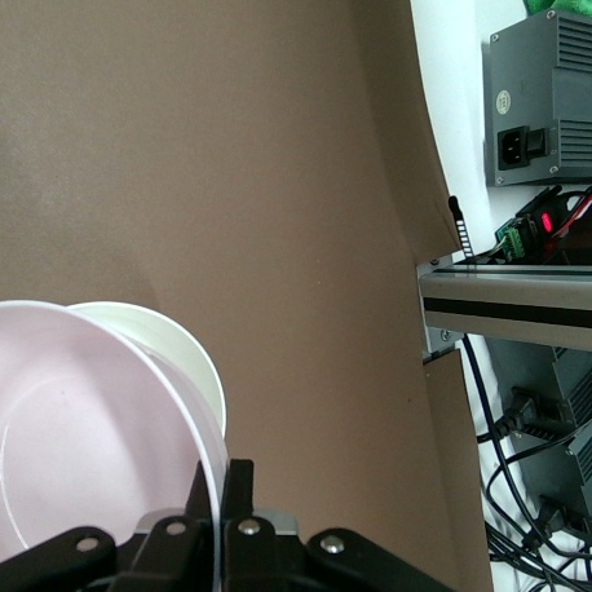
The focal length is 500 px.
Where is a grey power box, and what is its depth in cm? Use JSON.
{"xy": [575, 91], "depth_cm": 37.1}
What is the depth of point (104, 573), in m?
0.106
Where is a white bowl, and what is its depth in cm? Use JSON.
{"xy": [21, 427], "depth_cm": 19.0}
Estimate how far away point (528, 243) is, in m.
0.425
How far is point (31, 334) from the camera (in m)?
0.171
